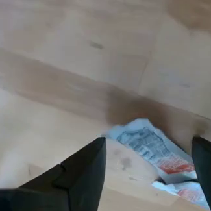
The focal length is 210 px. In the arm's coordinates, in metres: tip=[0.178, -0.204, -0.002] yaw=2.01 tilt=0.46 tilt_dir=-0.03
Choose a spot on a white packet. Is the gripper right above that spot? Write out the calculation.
White packet: at (148, 147)
Going straight down, the gripper lands at: (149, 139)
Offset right in the image: about 0.000 m
Offset up in the image: about -0.007 m
Image right, in the arm's axes = (cos(yaw), sin(yaw)) = (cos(2.01), sin(2.01)) = (-0.425, 0.905)
Image up, in the arm's axes = (-sin(yaw), cos(yaw)) = (-0.905, -0.425)
Move = offset right * image right + offset up * image up = 0.000 * (-0.425, 0.905) + (-0.007) * (-0.905, -0.425) = (0.006, 0.003) m
Target = tip + move = (0.178, -0.204) + (0.006, 0.003) = (0.184, -0.201) m
Length of the move = sqrt(0.006^2 + 0.003^2) = 0.007 m
Lined up (within 0.02 m)? 0.007 < 0.02, so yes
